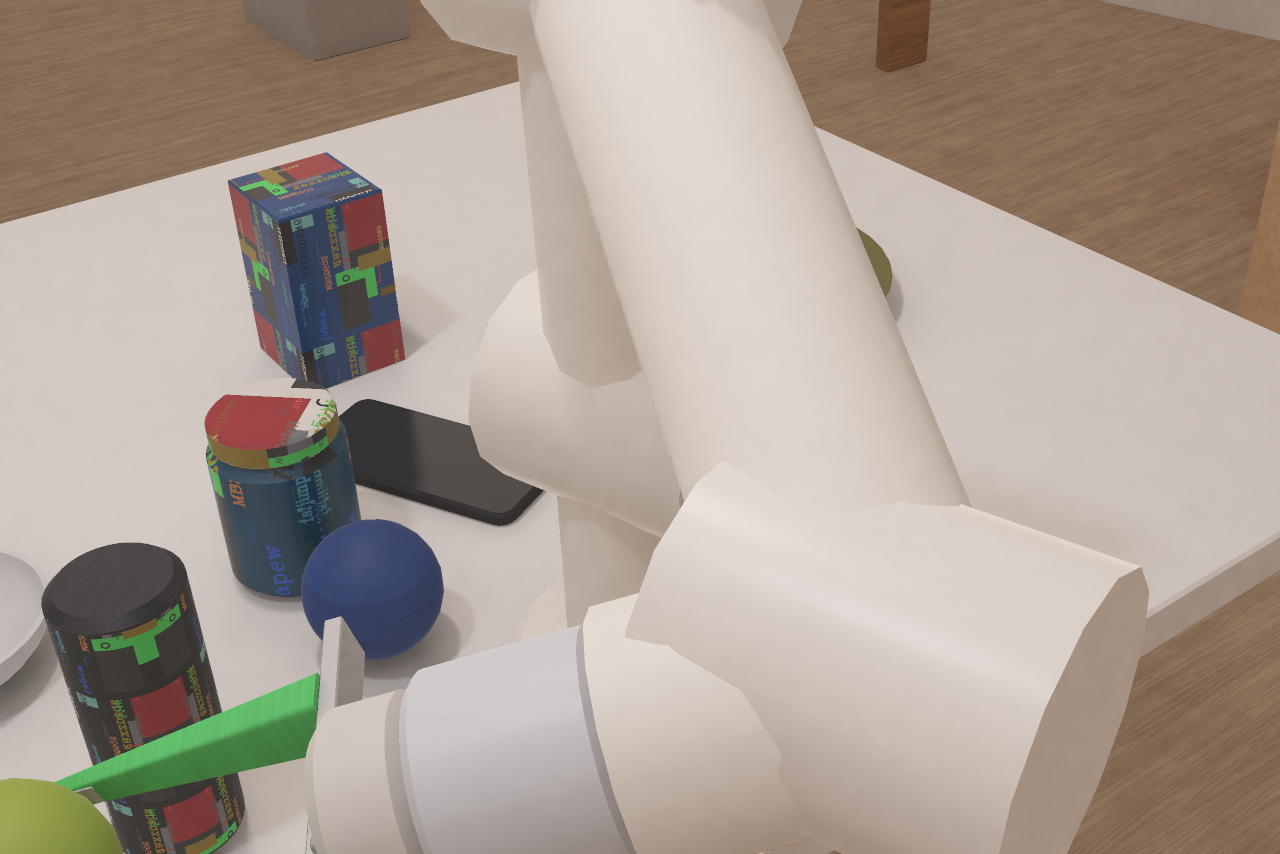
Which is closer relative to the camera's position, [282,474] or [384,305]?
[282,474]

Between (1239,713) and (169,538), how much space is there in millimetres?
1406

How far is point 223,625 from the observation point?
74.8cm

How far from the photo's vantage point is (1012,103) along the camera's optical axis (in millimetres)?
3408

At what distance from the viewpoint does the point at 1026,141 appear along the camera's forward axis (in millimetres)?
3226

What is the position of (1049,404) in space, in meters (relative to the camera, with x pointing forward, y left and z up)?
(0.890, -0.242, 0.013)

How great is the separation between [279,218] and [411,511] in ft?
0.62

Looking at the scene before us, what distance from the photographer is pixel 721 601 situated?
1.188ft

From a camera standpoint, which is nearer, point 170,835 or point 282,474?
point 170,835

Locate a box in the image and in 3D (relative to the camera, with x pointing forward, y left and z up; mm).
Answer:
(319, 269), at (891, 190, 93)

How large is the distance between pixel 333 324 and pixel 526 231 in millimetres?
234

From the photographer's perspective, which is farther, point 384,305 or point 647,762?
point 384,305

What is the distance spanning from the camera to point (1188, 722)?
1781 millimetres

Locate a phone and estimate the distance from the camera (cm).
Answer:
(430,463), 84.6 cm

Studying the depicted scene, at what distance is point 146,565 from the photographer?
573 mm

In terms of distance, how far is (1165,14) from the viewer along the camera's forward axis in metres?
3.87

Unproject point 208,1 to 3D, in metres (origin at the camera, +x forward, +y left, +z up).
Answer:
(4.232, 1.213, 1.196)

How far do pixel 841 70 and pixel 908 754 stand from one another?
3.44m

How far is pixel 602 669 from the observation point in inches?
14.48
